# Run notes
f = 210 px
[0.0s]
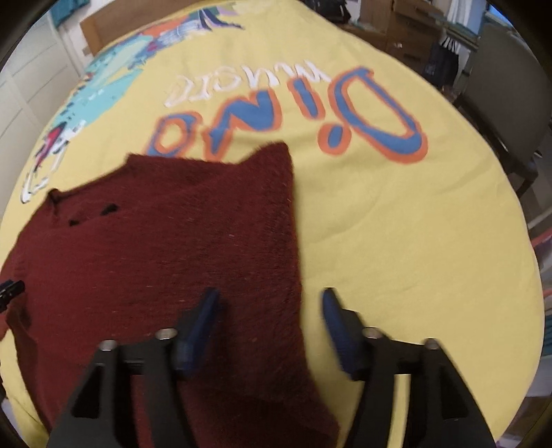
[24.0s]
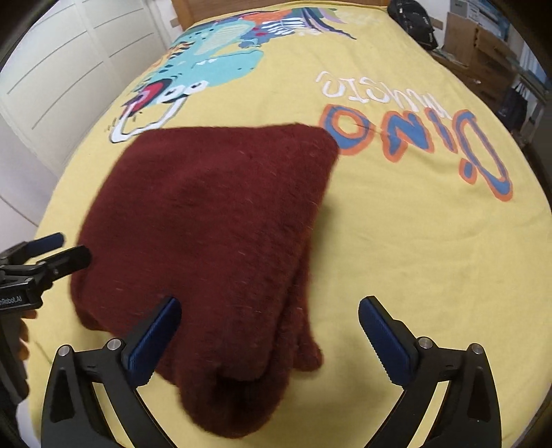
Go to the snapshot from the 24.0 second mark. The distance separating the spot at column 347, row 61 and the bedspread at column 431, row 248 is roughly 18.8 in.
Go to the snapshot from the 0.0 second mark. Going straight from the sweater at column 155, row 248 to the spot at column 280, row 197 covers 4.0 in.
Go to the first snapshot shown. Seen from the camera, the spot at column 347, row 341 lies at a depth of 2.9 in.
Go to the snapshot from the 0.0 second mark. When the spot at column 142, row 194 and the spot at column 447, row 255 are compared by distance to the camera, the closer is the spot at column 447, row 255.
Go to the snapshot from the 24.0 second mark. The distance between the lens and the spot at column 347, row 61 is 14.2 in.
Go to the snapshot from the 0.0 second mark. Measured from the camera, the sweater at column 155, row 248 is 5.7 in away.
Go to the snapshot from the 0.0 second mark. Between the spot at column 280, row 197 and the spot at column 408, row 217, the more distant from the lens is the spot at column 408, row 217.
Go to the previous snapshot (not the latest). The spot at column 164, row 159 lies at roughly 7.0 in from the camera.
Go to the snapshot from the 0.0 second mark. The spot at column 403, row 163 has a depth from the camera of 7.0 in.
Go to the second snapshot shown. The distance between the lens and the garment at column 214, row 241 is 5.1 in.
